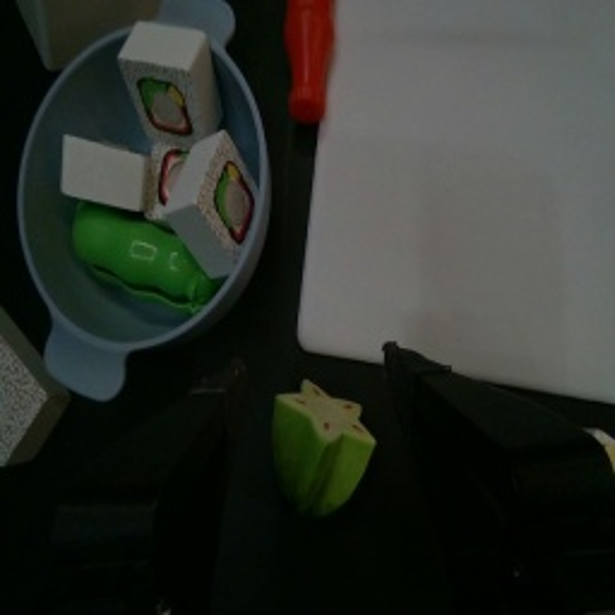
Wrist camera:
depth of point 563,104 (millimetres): 202
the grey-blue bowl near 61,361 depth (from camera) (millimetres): 205
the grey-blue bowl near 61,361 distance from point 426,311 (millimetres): 199
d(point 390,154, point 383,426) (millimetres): 110
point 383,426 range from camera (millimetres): 195
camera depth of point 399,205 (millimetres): 205
